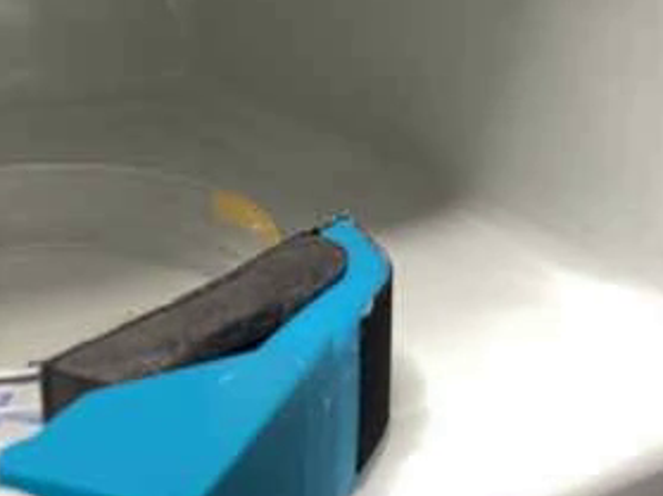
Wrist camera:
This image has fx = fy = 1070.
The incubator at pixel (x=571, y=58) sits 228 mm from the camera.
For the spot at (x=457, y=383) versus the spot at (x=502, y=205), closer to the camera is the spot at (x=457, y=383).
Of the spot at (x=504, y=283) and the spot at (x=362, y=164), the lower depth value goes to the spot at (x=504, y=283).
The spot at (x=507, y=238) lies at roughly 255 mm from the camera.
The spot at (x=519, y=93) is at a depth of 245 mm.
